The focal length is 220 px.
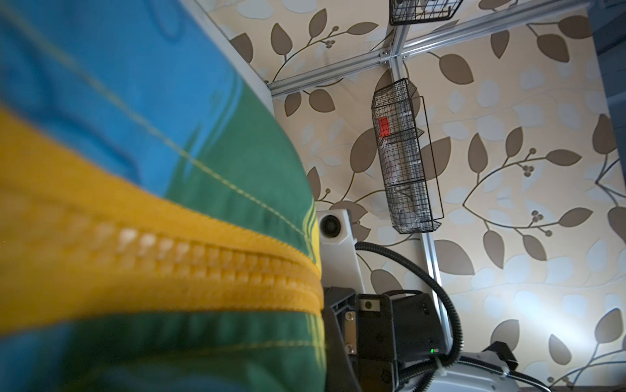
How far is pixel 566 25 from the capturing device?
62.0 cm

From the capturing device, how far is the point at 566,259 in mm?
621

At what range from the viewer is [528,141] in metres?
0.636

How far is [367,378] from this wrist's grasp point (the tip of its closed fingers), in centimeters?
13.4

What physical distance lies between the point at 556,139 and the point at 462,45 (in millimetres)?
370

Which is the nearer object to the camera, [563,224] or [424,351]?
[424,351]

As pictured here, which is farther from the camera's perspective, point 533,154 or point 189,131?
point 533,154

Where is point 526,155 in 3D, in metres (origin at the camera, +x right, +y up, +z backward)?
(0.624, 0.112, -0.638)

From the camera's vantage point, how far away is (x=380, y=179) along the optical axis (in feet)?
2.356

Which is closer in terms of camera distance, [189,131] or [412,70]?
[189,131]

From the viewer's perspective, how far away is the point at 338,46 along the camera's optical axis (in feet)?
2.060

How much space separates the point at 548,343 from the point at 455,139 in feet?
2.005

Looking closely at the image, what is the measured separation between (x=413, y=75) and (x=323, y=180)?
0.420 meters

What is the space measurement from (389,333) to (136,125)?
0.227 metres

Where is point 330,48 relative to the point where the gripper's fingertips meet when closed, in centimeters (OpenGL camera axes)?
(4.9, 44.8, -53.1)

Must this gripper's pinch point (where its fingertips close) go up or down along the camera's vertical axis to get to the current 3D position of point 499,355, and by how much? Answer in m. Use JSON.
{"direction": "down", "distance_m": 0.184}

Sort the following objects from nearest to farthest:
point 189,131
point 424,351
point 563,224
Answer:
point 189,131
point 424,351
point 563,224

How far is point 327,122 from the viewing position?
74.8cm

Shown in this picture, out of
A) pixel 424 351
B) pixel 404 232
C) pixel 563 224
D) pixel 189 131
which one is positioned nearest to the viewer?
pixel 189 131

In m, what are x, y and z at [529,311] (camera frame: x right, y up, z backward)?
(0.636, -0.315, -0.638)

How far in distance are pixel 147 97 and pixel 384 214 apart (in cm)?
72.9

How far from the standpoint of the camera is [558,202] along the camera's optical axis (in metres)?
0.624

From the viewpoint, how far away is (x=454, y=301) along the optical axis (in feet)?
2.213

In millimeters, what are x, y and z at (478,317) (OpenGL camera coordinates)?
(502, -344, -662)

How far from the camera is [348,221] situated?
0.247 metres

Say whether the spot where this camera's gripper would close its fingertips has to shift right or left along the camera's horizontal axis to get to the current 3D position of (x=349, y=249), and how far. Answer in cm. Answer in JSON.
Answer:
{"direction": "right", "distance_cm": 4.1}

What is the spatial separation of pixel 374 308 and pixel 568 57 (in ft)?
2.981
